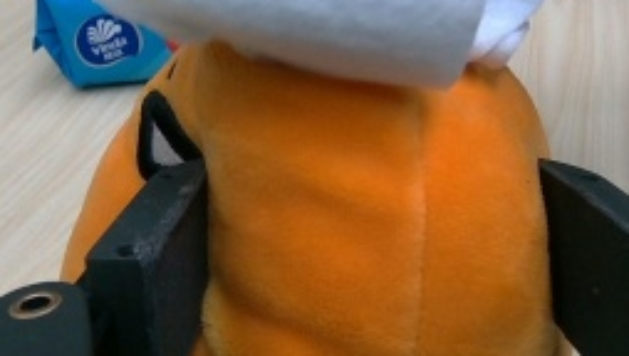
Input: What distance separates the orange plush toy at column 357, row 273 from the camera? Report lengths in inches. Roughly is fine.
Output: Depth: 3 in.
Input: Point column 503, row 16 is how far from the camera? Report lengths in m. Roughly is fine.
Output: Approximately 0.08 m.
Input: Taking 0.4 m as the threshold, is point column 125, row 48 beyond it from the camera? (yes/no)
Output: no
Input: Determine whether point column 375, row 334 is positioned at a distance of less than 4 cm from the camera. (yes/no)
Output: no
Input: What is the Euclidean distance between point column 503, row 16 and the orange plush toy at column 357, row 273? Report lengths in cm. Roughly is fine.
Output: Best guess: 5 cm.
